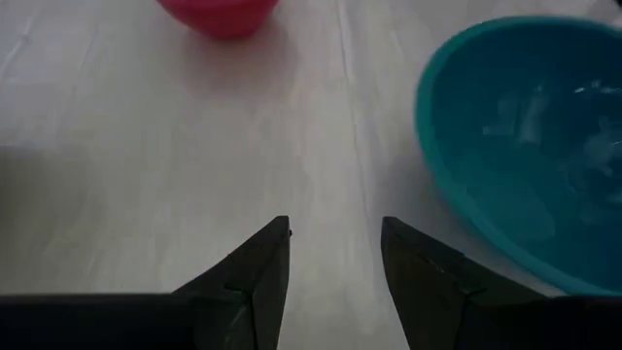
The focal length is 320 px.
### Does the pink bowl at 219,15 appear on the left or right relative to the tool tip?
left

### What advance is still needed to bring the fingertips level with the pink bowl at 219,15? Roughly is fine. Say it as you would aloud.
sixteen centimetres

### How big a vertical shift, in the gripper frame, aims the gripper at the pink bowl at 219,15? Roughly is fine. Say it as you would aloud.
up: nine centimetres

